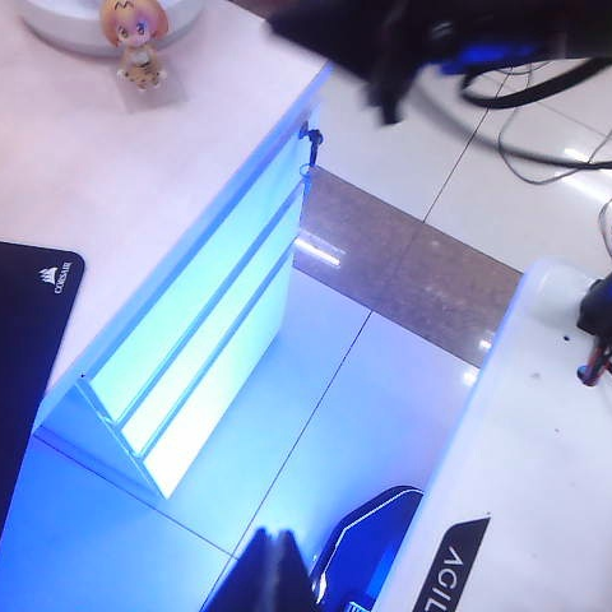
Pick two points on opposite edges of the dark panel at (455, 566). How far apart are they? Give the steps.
Physical span ≈ 2.7 cm
Endpoints: (434, 558), (470, 572)
Span in pixels = sqrt((470 - 434)^2 + (572 - 558)^2) = 39 px
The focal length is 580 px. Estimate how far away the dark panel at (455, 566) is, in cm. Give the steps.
Distance = focal length * physical span / span in pixels = 580 * 2.7 / 39 = 40.2 cm
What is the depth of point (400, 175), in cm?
153.5
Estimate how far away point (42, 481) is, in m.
1.085
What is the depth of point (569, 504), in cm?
45.2
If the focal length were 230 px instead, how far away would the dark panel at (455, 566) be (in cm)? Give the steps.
Distance = focal length * physical span / span in pixels = 230 * 2.7 / 39 = 15.9 cm
